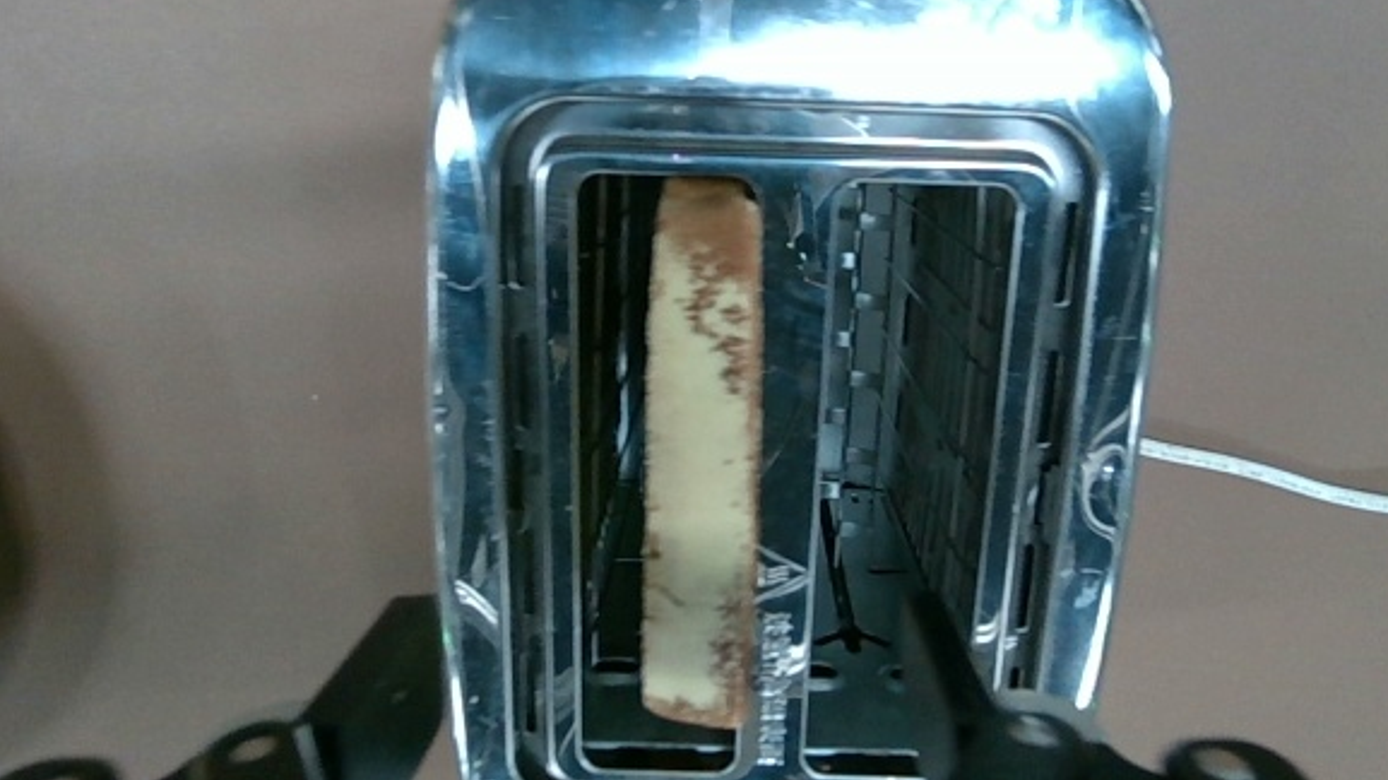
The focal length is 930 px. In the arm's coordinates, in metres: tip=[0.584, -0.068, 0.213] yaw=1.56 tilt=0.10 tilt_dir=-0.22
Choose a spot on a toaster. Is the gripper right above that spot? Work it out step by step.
Toaster: pixel (905, 87)
Spot straight below the gripper: (675, 588)
Gap right in the picture ~ 0.045 m
Gap up in the picture ~ 0.091 m
Picture right, in the arm's axes = (cos(yaw), sin(yaw)) = (cos(1.56), sin(1.56)) = (0.011, 1.000)
Picture up, in the arm's axes = (-sin(yaw), cos(yaw)) = (-1.000, 0.011)
Move = gap right * picture right + gap up * picture up = 0.045 * (0.011, 1.000) + 0.091 * (-1.000, 0.011) = (-0.091, 0.046) m
Target = tip + move = (0.584, -0.068) + (-0.091, 0.046) = (0.493, -0.022) m
Length of the move = sqrt((-0.091)**2 + 0.046**2) = 0.102 m
Lined up (within 0.02 m)? 0.102 >= 0.02, so no
